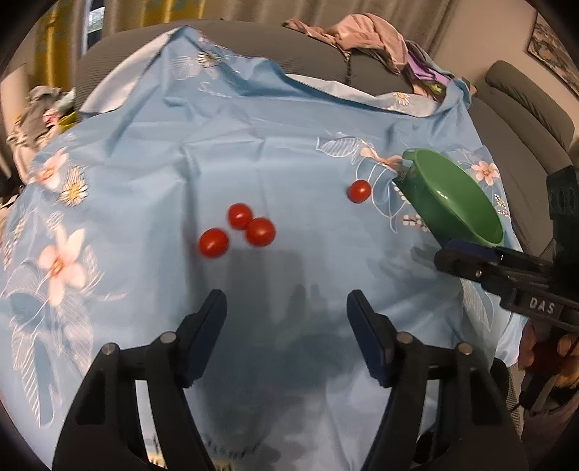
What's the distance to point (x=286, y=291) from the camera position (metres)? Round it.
About 0.19 m.
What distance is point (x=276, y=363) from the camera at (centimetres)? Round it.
About 15 cm.
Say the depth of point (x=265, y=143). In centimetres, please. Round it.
About 28 cm.
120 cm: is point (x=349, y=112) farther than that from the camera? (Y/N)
N.
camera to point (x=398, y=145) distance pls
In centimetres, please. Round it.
About 45 cm.
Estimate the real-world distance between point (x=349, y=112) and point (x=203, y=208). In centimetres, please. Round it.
About 49 cm.
